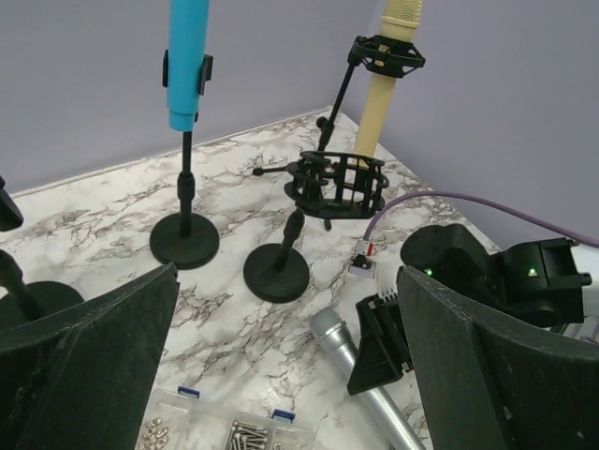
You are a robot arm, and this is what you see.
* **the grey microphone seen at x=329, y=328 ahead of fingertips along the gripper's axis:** 141 millimetres
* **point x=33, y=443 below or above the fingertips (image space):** Below
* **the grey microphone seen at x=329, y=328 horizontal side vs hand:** Right
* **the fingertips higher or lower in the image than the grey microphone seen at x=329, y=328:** Higher
